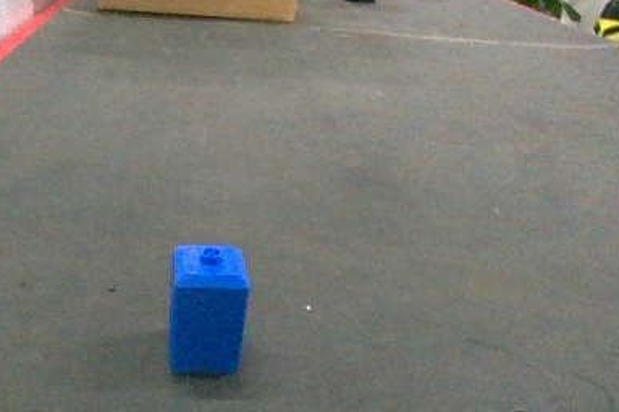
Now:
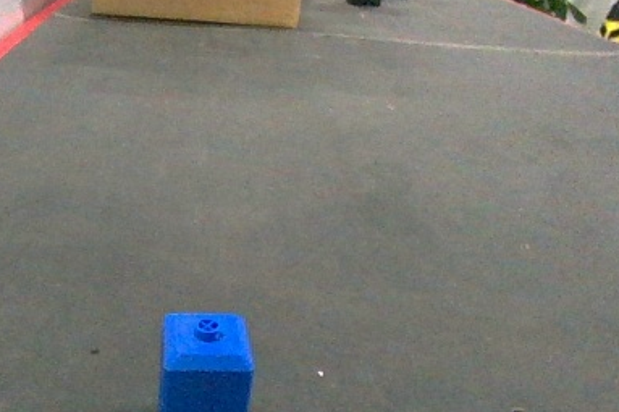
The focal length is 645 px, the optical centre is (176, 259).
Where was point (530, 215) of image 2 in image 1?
[502, 185]
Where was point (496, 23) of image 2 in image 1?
[486, 18]
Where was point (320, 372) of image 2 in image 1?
[308, 307]
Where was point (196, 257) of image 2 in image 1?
[199, 217]
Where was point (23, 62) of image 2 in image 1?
[35, 52]
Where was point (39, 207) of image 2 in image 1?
[58, 176]
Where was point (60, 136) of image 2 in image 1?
[73, 117]
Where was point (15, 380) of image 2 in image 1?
[45, 311]
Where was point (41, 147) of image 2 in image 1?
[56, 126]
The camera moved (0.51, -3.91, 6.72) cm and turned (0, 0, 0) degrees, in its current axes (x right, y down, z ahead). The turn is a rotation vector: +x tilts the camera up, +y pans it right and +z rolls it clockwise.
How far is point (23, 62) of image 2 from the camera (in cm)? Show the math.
In image 1: (35, 52)
Lens distortion: small
Without the rotation = (35, 52) rotated by (0, 0, 0) degrees = (35, 52)
Parallax in x = 35 - 23 = 12 px
Pixels from centre = 35 - 176 = -141 px
Depth = (focal length * move right - pixels from centre * move ahead) / parallax = (645 * 0.51 - (-141) * 6.72) / 12 = (328.95 - (-947.52)) / 12 = 1276.47 / 12 = 106.4 cm
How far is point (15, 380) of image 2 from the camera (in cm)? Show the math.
In image 1: (45, 311)
Lens distortion: small
Without the rotation = (45, 311) rotated by (0, 0, 0) degrees = (45, 311)
Parallax in y = 311 - 380 = -69 px
Pixels from centre = 311 - 259 = 52 px
Depth = (focal length * move down - pixels from centre * move ahead) / parallax = (645 * (-3.91) - 52 * 6.72) / (-69) = (-2521.95 - 349.44) / (-69) = -2871.39 / (-69) = 41.6 cm
